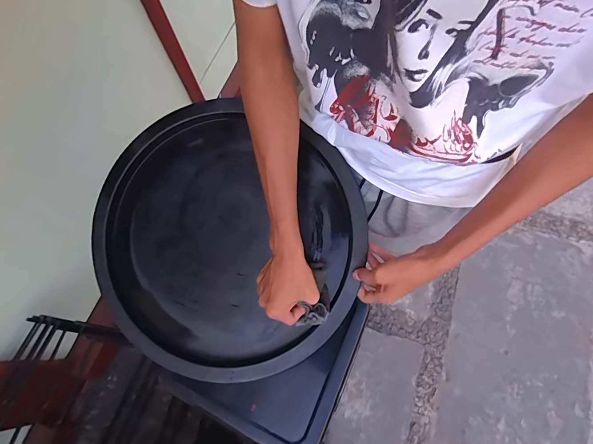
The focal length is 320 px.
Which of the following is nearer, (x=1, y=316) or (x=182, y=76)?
(x=1, y=316)

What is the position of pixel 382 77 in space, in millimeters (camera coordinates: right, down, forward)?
(88, -147, 328)

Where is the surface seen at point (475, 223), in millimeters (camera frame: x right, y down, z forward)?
(218, 2, 392)

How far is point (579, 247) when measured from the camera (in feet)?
4.333

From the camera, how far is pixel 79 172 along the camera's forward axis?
1.033 meters

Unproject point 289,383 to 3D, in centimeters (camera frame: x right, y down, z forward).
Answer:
(-1.2, 26.1, 51.8)

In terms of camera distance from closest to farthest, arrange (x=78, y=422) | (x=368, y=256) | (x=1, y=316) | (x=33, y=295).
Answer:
(x=368, y=256) → (x=1, y=316) → (x=33, y=295) → (x=78, y=422)

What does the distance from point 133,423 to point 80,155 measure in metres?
0.961

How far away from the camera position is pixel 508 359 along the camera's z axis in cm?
117.2

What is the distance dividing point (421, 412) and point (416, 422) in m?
0.038

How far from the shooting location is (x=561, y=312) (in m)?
1.233

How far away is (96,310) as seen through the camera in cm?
116.9

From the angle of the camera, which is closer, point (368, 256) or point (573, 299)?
point (368, 256)

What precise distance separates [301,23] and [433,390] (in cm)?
126.1

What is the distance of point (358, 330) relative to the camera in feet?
1.783

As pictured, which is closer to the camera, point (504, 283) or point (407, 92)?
point (407, 92)

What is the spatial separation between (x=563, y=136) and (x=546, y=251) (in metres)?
1.241

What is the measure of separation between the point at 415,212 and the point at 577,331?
1.183 metres

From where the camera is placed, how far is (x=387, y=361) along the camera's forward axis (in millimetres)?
1207

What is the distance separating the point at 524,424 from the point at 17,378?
5.159ft

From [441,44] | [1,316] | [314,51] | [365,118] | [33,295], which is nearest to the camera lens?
[441,44]

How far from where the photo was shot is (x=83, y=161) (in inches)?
40.58

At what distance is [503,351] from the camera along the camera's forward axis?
118.6 centimetres
